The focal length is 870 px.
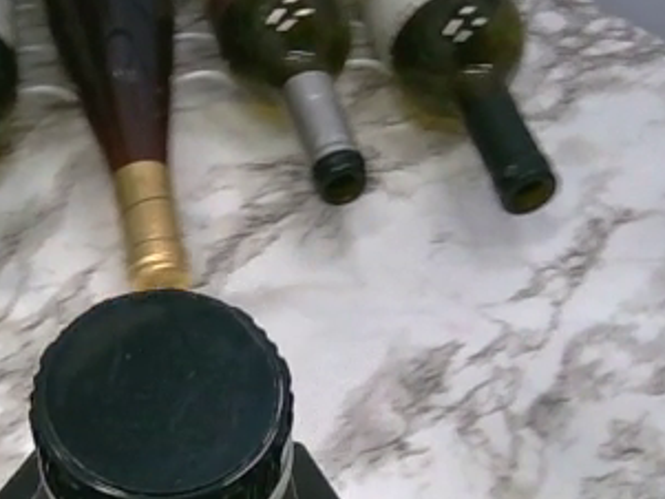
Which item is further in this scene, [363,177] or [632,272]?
[632,272]

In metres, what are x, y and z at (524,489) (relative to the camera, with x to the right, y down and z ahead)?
(0.082, 0.103, 0.375)

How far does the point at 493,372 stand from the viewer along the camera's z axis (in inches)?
16.32

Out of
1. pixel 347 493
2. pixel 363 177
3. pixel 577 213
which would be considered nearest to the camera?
pixel 347 493

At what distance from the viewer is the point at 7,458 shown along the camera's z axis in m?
0.346

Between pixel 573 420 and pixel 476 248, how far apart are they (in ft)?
0.349

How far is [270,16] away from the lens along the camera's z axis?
1.538ft

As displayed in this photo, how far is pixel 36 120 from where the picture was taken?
48.6 cm

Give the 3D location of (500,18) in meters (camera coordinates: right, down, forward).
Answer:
(0.085, -0.118, 0.480)

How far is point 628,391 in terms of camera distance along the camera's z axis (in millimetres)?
418

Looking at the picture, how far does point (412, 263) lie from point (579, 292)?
3.35 inches

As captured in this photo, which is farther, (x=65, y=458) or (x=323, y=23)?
(x=323, y=23)

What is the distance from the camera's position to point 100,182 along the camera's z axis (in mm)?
462

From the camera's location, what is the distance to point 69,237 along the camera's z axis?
1.418ft

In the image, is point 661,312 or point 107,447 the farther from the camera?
point 661,312

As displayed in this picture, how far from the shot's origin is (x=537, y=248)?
18.60 inches

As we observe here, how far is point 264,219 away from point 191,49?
0.440 ft

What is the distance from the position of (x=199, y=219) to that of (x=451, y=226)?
0.437 ft

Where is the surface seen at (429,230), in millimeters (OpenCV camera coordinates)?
(50, -9, 470)

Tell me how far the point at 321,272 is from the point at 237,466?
0.346 meters

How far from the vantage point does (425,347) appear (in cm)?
41.8

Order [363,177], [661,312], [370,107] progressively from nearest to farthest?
[363,177] → [661,312] → [370,107]

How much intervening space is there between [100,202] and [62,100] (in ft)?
0.276
